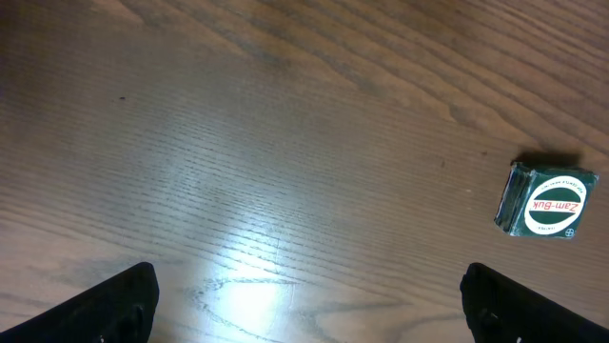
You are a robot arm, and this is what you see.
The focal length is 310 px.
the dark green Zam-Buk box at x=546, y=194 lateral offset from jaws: 20 cm right
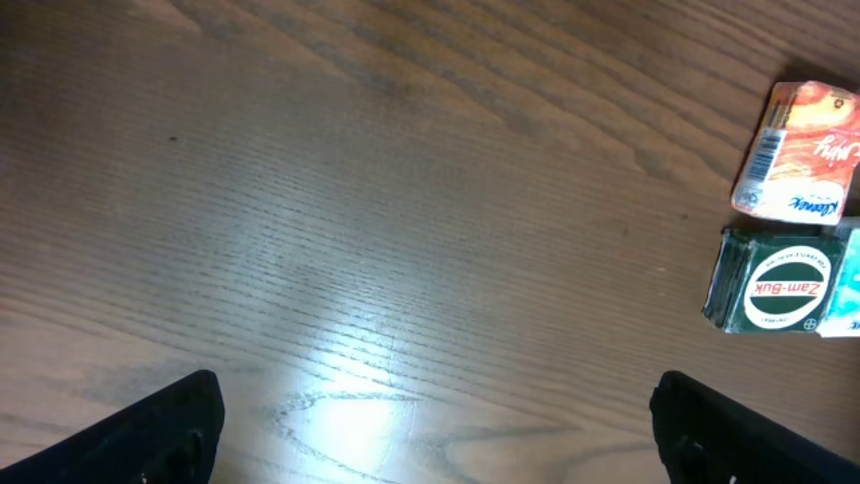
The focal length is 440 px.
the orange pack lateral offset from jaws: 20 cm right
